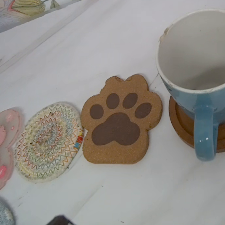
Estimate the extra distance from the camera to the spot at (21,163) compared with the spot at (63,202).
A. 4.9 centimeters
B. 10.6 centimeters
C. 2.2 centimeters
D. 1.0 centimeters
Answer: A. 4.9 centimeters
Distance of the spot at (172,164) from the lens?
A. 49.8 centimeters
B. 97.6 centimeters
C. 25.4 centimeters
D. 191.3 centimeters
Answer: C. 25.4 centimeters
How far into the scene is the spot at (18,37), counting from the camera?
A. 84.5 centimeters
B. 17.4 centimeters
C. 29.5 centimeters
D. 49.9 centimeters
Answer: D. 49.9 centimeters
How far from the camera would you say the spot at (205,172) is?
A. 12.0 centimeters
B. 86.7 centimeters
C. 44.8 centimeters
D. 23.2 centimeters
Answer: D. 23.2 centimeters
Estimate the distance that separates the spot at (63,202) and the spot at (65,164).
A. 2.1 centimeters
B. 4.4 centimeters
C. 9.3 centimeters
D. 1.0 centimeters
Answer: B. 4.4 centimeters
quick q: the spot at (65,164) under 20 centimeters from the cam?
A. No
B. Yes
Answer: A. No
Depth to the spot at (79,75), please.
A. 38.1 centimeters
B. 17.8 centimeters
C. 8.3 centimeters
Answer: A. 38.1 centimeters
